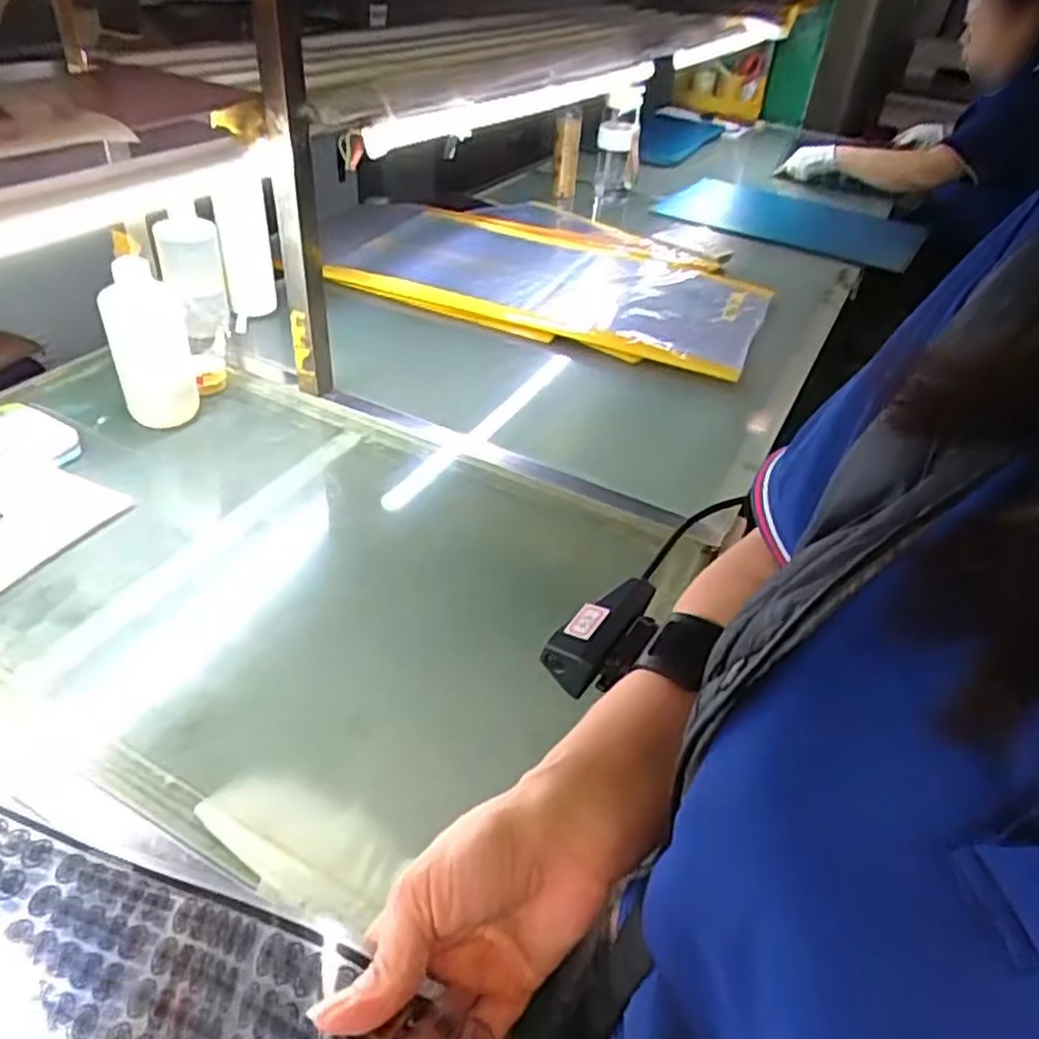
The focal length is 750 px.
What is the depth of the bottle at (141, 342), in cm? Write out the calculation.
Edge pixels: (125, 254), (174, 428)
Physical span ≈ 19.9 cm
Span in the image = √((174 - 125)² + (428 - 254)²) = 181 px
Distance = focal length × physical span / span in the image = 750 × 19.9 / 181 = 82.5 cm
